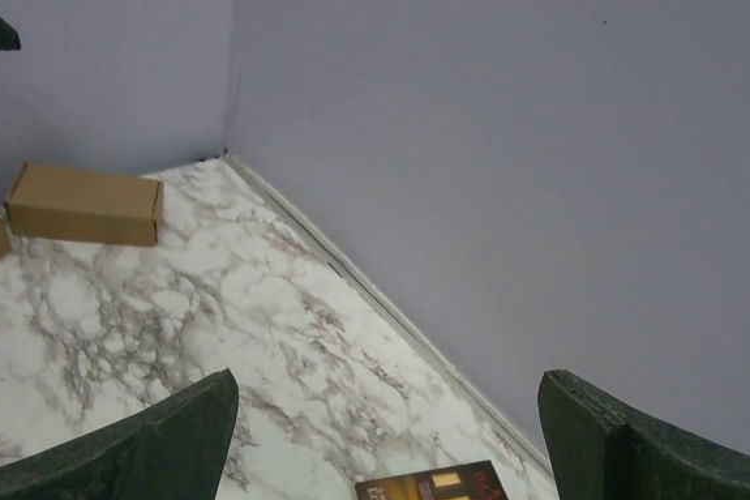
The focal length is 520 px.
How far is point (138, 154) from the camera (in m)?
0.876
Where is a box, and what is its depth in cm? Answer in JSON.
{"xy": [52, 203], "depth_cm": 69.3}
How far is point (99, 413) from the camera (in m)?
0.589
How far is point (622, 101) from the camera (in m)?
0.506
